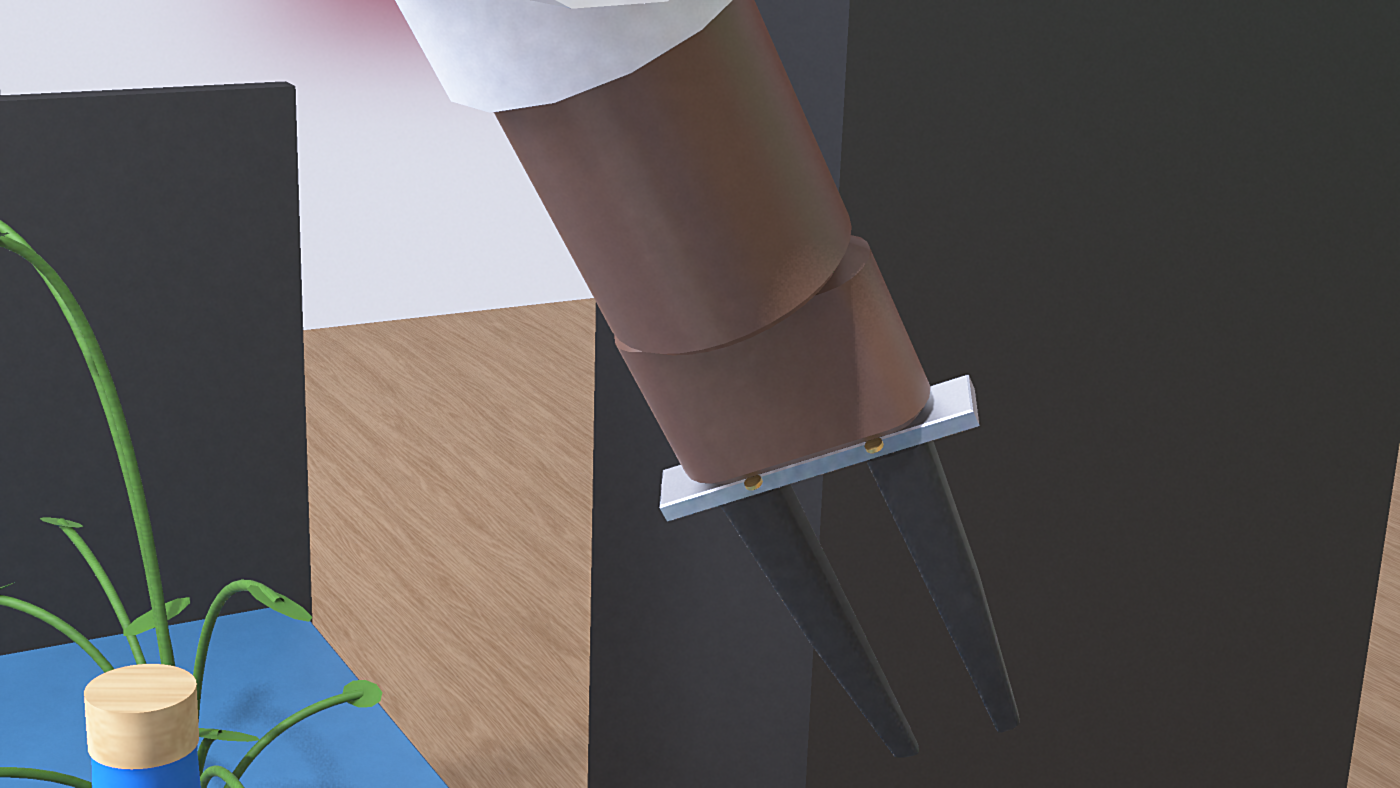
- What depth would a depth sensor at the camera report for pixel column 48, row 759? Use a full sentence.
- The depth of pixel column 48, row 759 is 1.10 m.
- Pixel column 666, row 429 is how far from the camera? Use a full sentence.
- Along the camera's viewing axis, pixel column 666, row 429 is 0.51 m out.
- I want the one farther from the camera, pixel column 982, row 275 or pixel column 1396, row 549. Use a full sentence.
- In this photo, of pixel column 982, row 275 and pixel column 1396, row 549, the more distant one is pixel column 1396, row 549.
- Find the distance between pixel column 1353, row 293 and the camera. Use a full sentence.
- The camera depth at pixel column 1353, row 293 is 1.54 m.
